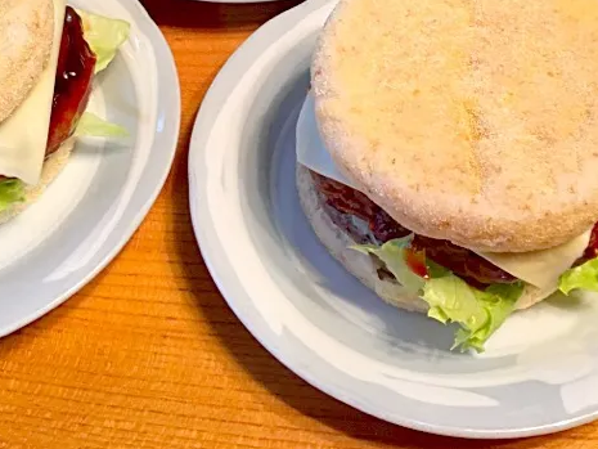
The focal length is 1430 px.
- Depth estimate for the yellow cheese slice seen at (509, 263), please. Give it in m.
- Roughly 0.408 m.
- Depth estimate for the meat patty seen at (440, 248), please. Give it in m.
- Roughly 0.415 m.
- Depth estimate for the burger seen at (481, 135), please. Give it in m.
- Roughly 0.410 m.
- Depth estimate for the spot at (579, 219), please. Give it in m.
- Roughly 0.398 m.
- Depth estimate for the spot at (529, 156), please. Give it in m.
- Roughly 0.406 m.
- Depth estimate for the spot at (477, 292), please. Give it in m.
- Roughly 0.417 m.
